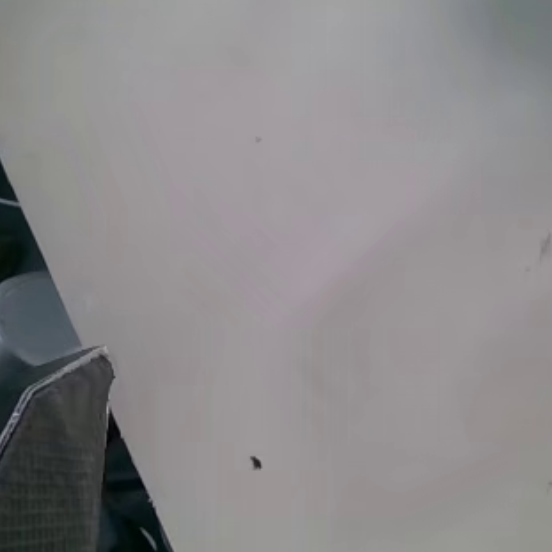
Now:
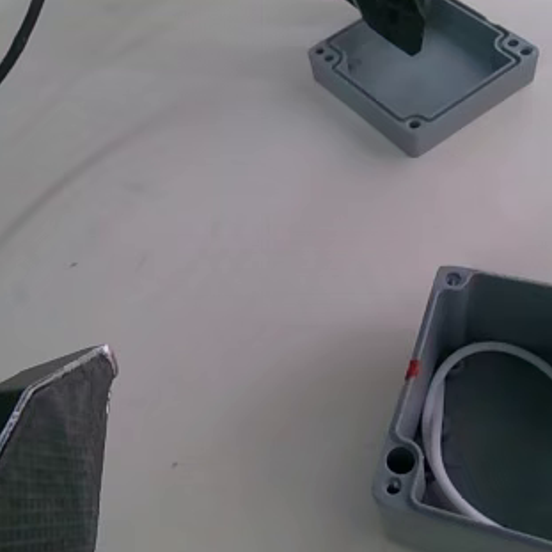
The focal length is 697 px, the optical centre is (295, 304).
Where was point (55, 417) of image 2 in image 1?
on the gripper
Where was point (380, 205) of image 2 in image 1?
out of view
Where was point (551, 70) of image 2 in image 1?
out of view
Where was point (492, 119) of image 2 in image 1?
out of view
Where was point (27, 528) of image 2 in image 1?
on the gripper
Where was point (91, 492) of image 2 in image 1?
on the gripper
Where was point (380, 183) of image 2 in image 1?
out of view
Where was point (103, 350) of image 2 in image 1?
on the gripper
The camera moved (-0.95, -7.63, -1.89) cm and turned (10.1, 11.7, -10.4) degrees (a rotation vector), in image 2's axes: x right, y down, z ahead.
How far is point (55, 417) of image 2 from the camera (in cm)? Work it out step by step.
Match in image 1: it moves with the camera, so can't triangulate
Estimated depth ≈ 8.3 cm
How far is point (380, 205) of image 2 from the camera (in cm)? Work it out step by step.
Match in image 1: out of view, so can't triangulate
Estimated depth ≈ 29.1 cm
